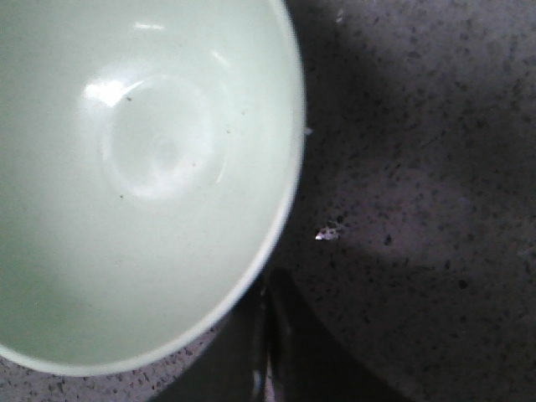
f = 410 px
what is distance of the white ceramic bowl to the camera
The depth is 155 millimetres.
